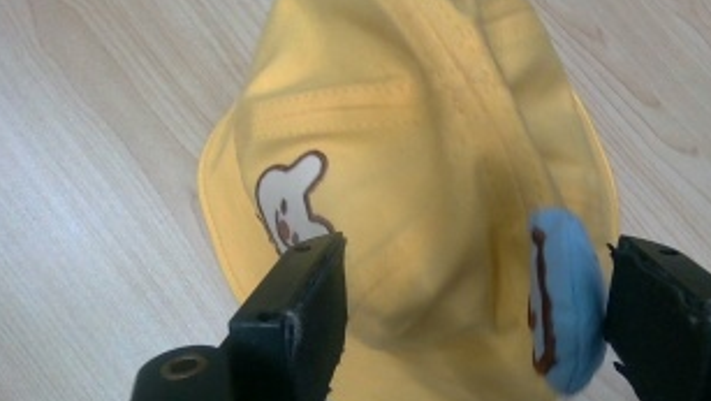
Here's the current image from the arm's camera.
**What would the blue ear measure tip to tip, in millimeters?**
36 mm

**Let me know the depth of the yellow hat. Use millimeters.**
153 mm

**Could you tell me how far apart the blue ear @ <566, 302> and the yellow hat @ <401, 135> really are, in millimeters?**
82 mm

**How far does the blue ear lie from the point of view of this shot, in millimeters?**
94 mm

